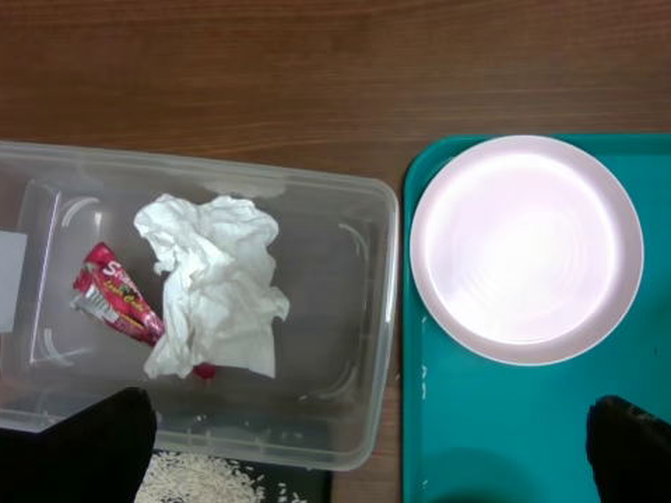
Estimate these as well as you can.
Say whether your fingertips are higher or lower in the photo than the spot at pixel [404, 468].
Higher.
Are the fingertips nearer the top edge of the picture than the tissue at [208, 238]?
No.
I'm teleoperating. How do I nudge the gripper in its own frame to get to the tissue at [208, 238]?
Left by 126 mm, down by 71 mm, forward by 247 mm.
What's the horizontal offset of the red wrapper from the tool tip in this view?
Left by 206 mm.
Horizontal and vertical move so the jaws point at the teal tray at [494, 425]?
Right by 100 mm, down by 219 mm.
